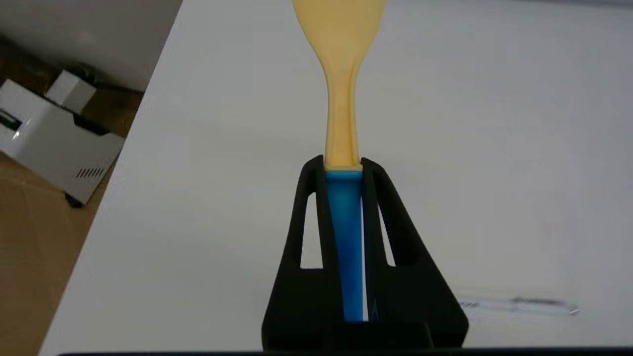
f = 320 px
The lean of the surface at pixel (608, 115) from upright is 90 deg.
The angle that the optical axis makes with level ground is 72 deg.
